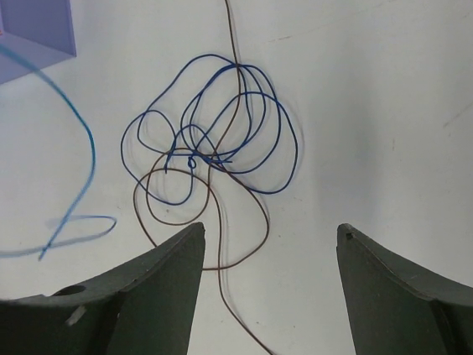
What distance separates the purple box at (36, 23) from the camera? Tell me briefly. 33.9 cm.
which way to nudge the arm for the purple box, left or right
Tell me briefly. Should be left.
